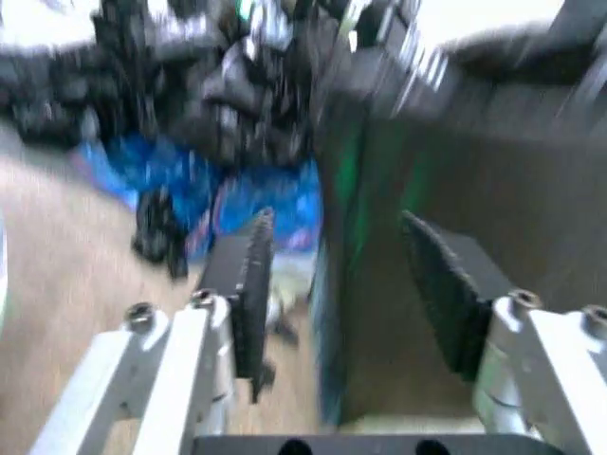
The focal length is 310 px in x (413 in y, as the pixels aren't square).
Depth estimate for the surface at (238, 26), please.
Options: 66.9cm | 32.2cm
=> 66.9cm
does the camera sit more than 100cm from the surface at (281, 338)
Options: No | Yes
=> No
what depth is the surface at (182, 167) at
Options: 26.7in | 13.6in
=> 26.7in
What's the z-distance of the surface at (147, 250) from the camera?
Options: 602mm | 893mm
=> 602mm
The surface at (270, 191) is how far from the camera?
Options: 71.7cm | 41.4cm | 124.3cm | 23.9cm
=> 71.7cm
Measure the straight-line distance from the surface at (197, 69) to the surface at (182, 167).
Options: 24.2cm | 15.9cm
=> 15.9cm
